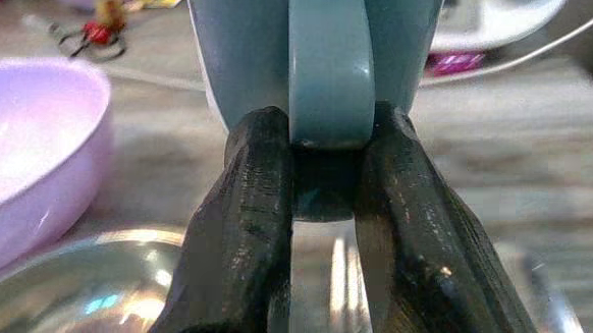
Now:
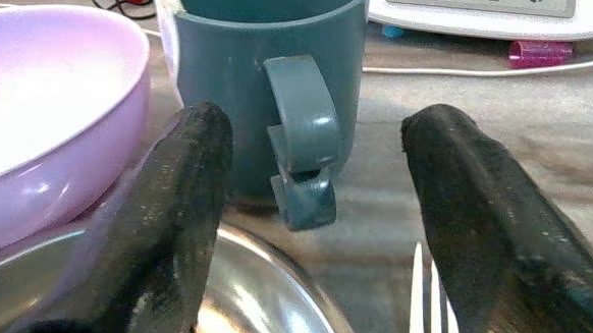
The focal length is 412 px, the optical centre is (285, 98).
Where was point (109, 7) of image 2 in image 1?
[74, 52]
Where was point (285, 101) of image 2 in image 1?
moved
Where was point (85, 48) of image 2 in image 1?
[54, 95]
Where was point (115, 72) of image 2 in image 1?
[82, 115]
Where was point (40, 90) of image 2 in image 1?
[17, 135]
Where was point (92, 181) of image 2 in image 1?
[67, 209]
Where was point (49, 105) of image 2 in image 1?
[26, 148]
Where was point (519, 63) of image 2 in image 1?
[440, 72]
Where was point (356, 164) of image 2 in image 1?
hidden
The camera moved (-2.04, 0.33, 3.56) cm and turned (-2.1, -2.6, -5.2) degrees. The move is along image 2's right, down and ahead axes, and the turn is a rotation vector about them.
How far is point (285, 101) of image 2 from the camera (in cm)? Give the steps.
Match in image 1: it moved, so can't triangulate
Estimated depth ≈ 11.4 cm
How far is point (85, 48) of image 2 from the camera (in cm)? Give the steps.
Match in image 1: (54, 95)
Lens distortion: small
Corrected for the turn = (54, 95) rotated by (2.1, 2.6, 5.2) degrees = (79, 61)
Disparity in y = 61 − 48 = 13 px
Pixels from centre = 61 − 98 = -37 px
Depth = (focal length × move down − pixels from centre × move ahead) ÷ disparity = (412 × 0.33 − (-37) × 3.56) ÷ 13 = (135.96 − (-131.72)) ÷ 13 = 267.68 ÷ 13 = 20.6 cm
